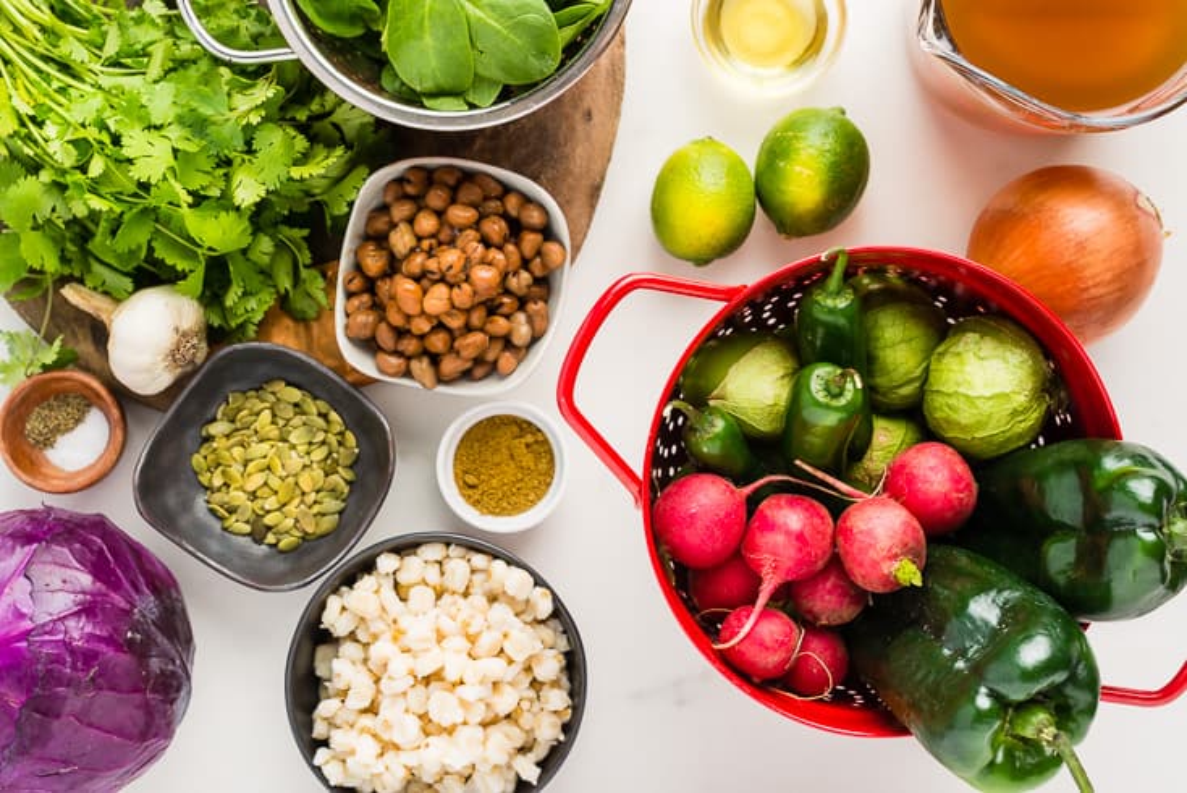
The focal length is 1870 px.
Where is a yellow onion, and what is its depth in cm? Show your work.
Location: (1074, 243)
Opposite edges: (987, 204), (1153, 282)
Apparent size = √((1153 − 987)² + (282 − 204)²) = 183 px
Actual size ≈ 8.2 cm
Distance = focal length × actual size / apparent size = 1870 × 8.2 / 183 = 83.8 cm
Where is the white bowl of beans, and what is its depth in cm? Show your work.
Location: (450, 275)
Opposite edges: (387, 381), (513, 172)
Apparent size = √((513 − 387)² + (381 − 172)²) = 244 px
Actual size ≈ 11.1 cm
Distance = focal length × actual size / apparent size = 1870 × 11.1 / 244 = 85.1 cm
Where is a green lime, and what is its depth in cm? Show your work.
Location: (811, 170)
Opposite edges: (786, 235), (836, 107)
Apparent size = √((836 − 786)² + (235 − 107)²) = 137 px
Actual size ≈ 6.2 cm
Distance = focal length × actual size / apparent size = 1870 × 6.2 / 137 = 84.6 cm
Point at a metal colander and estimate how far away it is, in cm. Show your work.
Location: (780, 311)
Opposite edges: (644, 515), (1042, 306)
Apparent size = √((1042 − 644)² + (515 − 306)²) = 450 px
Actual size ≈ 19.2 cm
Distance = focal length × actual size / apparent size = 1870 × 19.2 / 450 = 79.8 cm
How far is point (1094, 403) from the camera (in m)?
0.788
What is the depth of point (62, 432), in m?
0.885
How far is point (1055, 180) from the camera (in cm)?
84.5
